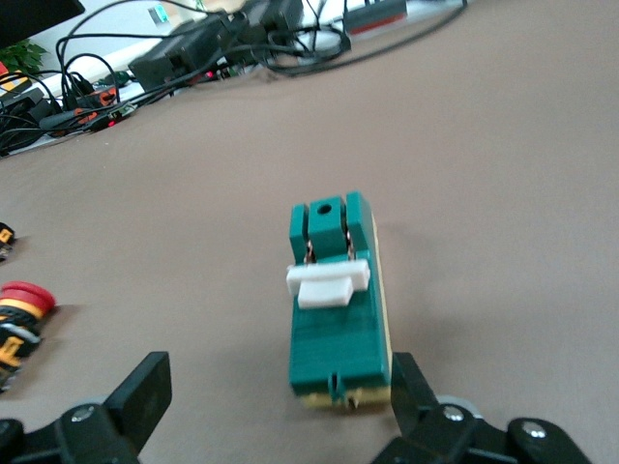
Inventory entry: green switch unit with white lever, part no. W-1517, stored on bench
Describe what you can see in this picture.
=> Two black gripper fingers are in front of a green device with a white lever on a beige surface, with a red-topped button at the left and a tangle of black cables and electronics behind.
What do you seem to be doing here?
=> I seem to be reaching toward a green device with a white lever, perhaps to grip or operate it.
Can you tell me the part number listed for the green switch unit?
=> The part number listed is W-1517.
Would you say the switch near column 339, row 324 sits under 4 in away from the camera? (Y/N)
=> N.
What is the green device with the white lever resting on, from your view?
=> On the beige tabletop
From this vantage point, how far off is the surface at column 367, row 221? [inches]
=> 8.3
